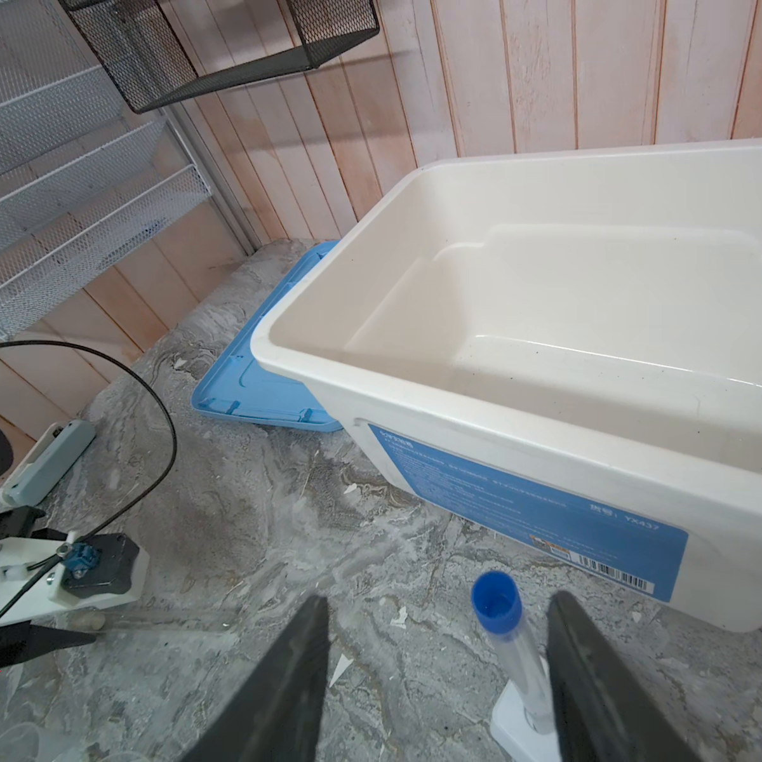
how far is the hand from the blue cap near (493, 594) at the finger tips
A rough figure will do.
51mm

